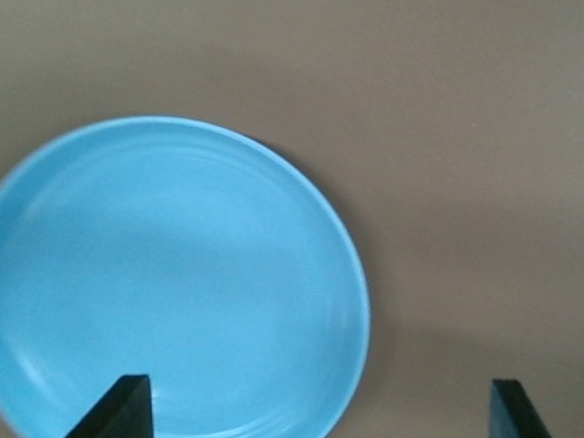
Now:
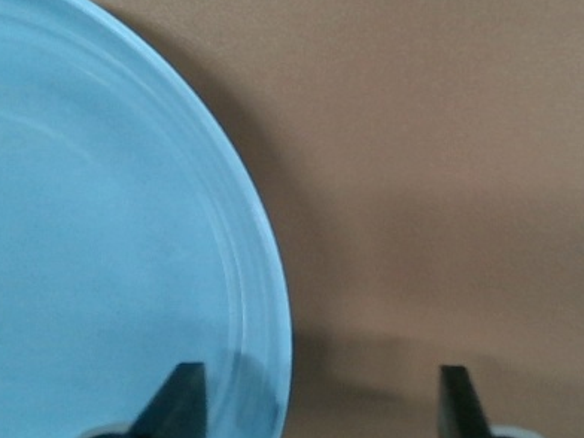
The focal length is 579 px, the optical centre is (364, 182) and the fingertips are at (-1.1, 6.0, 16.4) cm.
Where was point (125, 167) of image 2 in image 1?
[273, 227]
